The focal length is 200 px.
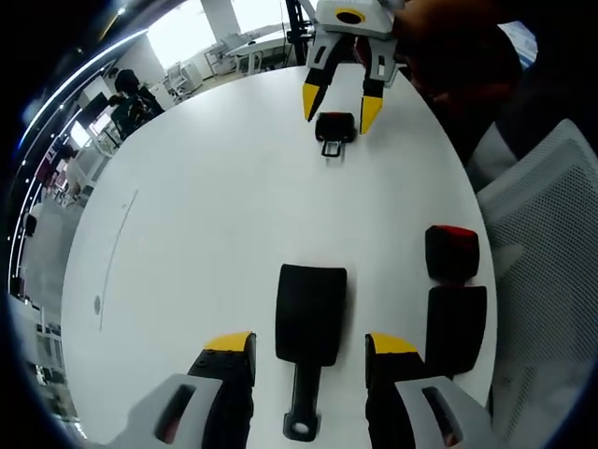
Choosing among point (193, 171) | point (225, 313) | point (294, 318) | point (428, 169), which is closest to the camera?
point (294, 318)

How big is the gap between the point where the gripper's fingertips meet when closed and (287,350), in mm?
33

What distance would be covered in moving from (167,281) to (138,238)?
0.115m

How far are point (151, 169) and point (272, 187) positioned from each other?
0.304 m

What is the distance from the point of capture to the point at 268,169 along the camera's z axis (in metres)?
0.229

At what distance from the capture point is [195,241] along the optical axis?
0.672 feet

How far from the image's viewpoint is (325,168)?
0.710 feet

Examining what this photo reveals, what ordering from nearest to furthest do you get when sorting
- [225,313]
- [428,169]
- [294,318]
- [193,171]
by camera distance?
[294,318] → [225,313] → [428,169] → [193,171]

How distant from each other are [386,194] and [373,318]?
0.124 m

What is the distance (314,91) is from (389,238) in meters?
0.182

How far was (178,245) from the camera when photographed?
0.207 metres

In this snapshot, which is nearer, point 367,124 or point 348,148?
point 367,124

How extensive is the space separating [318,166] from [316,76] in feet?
0.369

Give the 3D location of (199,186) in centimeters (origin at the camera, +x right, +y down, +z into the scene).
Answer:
(-15.1, -7.1, 24.1)

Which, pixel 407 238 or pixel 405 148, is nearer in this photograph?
pixel 407 238

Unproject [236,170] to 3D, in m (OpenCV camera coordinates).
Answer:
(-0.093, -0.088, 0.239)

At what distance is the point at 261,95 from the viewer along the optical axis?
0.328 meters

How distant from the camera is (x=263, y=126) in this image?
0.893 feet

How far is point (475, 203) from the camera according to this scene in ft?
0.565

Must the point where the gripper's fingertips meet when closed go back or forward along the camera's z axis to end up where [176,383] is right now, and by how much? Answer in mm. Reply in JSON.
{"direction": "back", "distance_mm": 70}

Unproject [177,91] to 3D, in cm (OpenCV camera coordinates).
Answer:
(-231.7, -261.3, 223.1)

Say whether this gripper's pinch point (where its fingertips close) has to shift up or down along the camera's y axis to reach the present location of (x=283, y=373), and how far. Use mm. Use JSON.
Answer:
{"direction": "down", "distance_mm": 58}

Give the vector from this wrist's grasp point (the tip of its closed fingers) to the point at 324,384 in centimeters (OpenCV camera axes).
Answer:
(1.1, 6.4, 1.6)

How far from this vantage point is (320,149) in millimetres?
231

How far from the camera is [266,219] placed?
0.201m

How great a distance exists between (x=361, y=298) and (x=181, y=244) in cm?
20.9

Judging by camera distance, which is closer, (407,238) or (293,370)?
(293,370)
